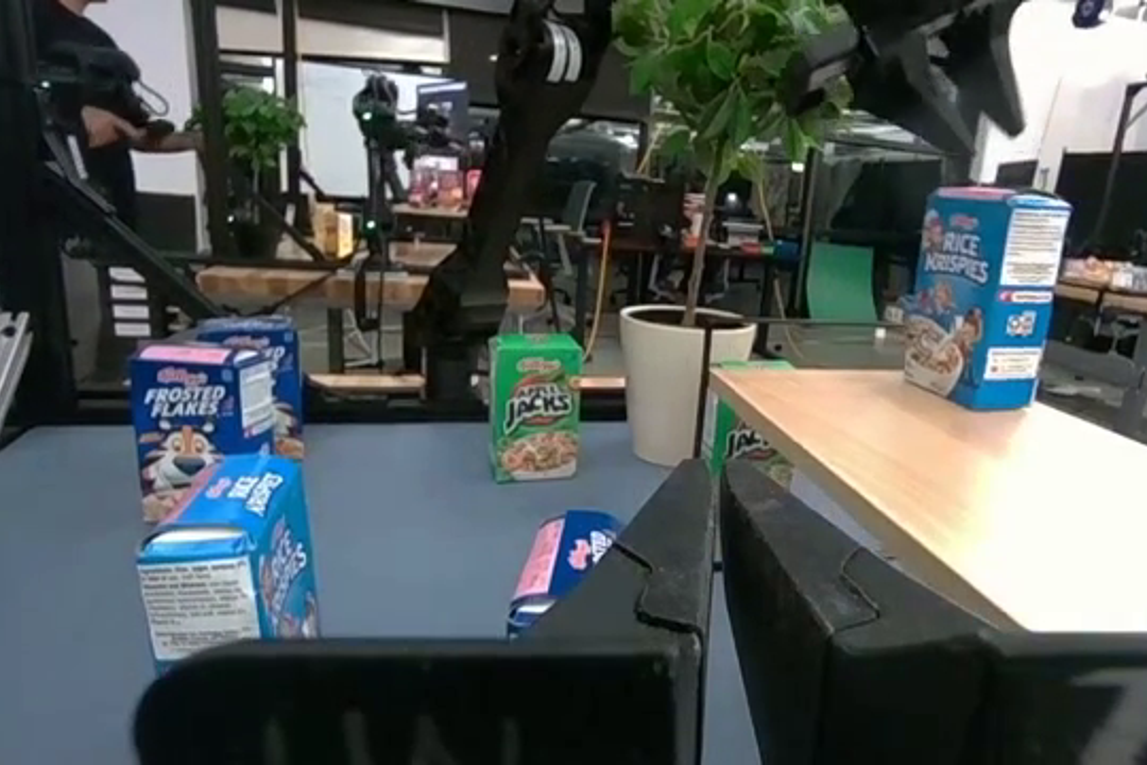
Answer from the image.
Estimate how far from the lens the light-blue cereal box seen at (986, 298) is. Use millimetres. 378 mm
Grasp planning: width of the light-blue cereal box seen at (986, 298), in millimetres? 83 mm
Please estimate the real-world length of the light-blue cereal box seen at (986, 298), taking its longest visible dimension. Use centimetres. 12.0 cm
